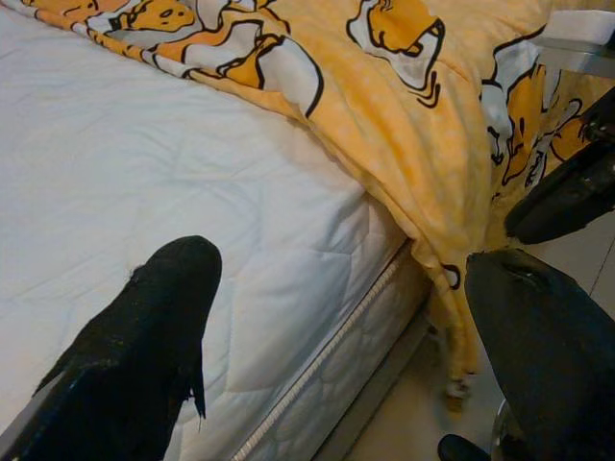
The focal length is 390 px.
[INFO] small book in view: no
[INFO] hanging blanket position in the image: (x=423, y=125)
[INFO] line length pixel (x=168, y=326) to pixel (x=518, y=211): 25.9 cm
